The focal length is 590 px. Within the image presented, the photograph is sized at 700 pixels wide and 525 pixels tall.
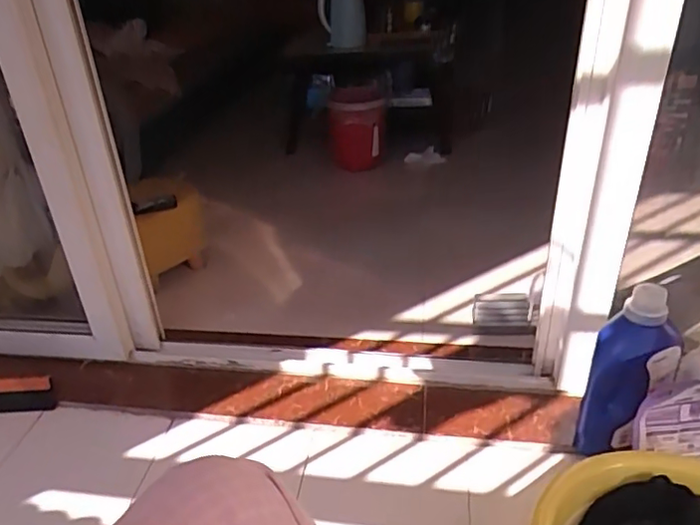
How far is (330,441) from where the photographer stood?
1.147m

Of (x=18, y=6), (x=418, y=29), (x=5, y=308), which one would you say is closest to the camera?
(x=18, y=6)

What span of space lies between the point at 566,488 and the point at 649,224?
4.023 feet

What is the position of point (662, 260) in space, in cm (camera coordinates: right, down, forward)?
(83.4, -0.3, 163.2)

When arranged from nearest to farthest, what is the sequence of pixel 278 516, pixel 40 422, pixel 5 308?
pixel 278 516 < pixel 40 422 < pixel 5 308

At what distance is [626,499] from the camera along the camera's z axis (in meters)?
0.890

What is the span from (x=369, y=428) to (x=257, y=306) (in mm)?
536

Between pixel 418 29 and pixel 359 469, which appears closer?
pixel 359 469

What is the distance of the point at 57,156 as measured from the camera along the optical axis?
109.0 centimetres

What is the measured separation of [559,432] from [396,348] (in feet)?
1.241

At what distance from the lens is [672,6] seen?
829 mm

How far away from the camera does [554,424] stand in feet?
3.770

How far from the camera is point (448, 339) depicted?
1.368m

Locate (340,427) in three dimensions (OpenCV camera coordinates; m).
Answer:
(-0.020, 0.330, 1.162)

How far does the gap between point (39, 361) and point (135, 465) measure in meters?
0.419

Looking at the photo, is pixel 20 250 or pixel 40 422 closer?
pixel 40 422

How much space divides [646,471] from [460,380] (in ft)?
1.363

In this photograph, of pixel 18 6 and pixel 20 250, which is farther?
pixel 20 250

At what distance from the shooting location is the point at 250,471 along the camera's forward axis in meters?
0.522

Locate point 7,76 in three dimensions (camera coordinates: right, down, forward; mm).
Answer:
(-602, -327, 1015)

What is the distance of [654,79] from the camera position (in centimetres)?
85.9

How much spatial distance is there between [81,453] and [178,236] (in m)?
0.590

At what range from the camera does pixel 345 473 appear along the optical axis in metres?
1.077
